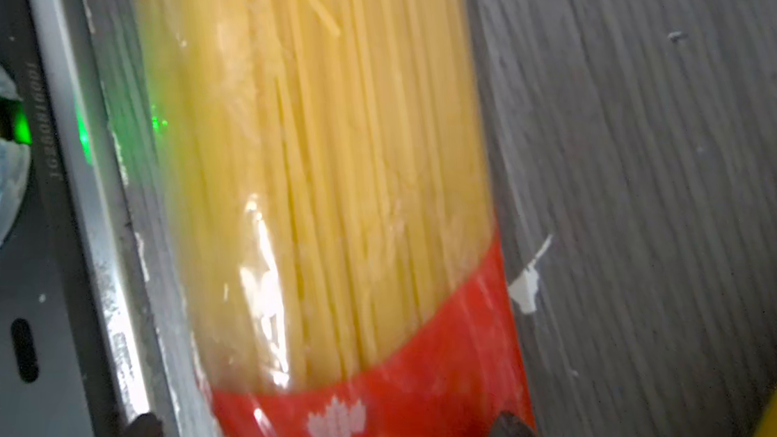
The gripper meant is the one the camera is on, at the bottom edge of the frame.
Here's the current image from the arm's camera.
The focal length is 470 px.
How much approach distance remains between the fingertips and the red-ended spaghetti bag seen at (317, 109)? [millimetres] 26
Up-down offset from the TCP line to the red-ended spaghetti bag seen at (317, 109), per the wrist camera? [millimetres] Use signs: + is down. -55
